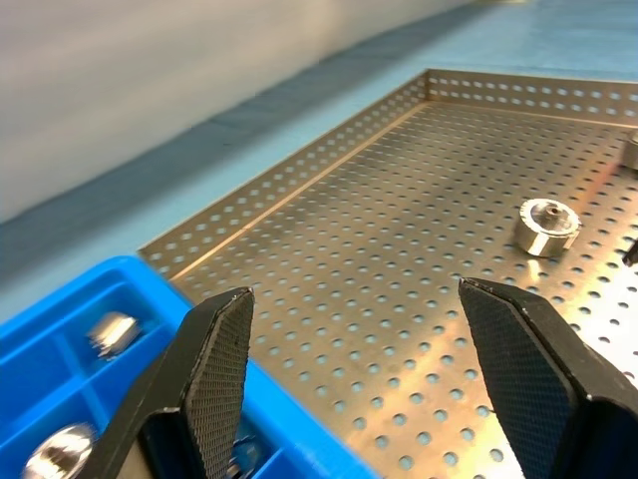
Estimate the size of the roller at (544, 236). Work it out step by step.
Real size ≈ 4.0 cm
Edges: (538, 256), (555, 201)
Size in pixels = √((555 − 538)² + (256 − 201)²) = 58 px
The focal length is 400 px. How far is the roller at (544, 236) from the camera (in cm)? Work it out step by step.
Depth = focal length × real size ÷ size in pixels = 400 × 4.0 ÷ 58 = 27.6 cm
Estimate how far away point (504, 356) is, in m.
0.083
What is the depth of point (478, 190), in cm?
32.9
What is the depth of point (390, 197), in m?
0.342
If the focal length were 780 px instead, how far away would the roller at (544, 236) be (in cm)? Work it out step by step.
Depth = focal length × real size ÷ size in pixels = 780 × 4.0 ÷ 58 = 53.8 cm
